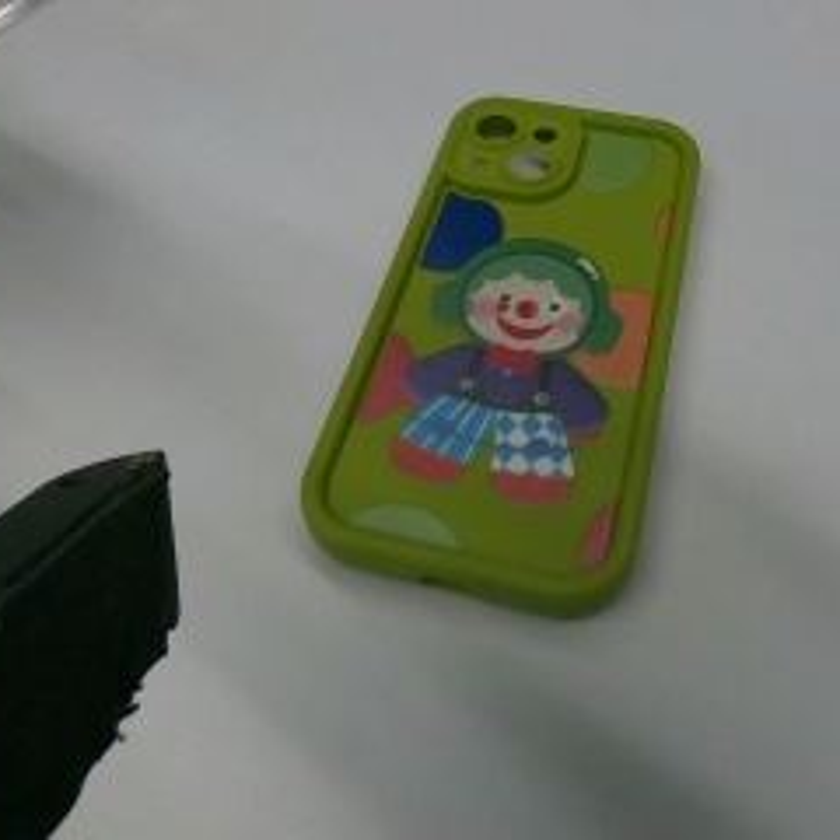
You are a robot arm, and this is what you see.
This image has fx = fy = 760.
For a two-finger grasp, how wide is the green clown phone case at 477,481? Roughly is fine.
Around 7 cm.
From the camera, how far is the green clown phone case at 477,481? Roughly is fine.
Around 17 cm.
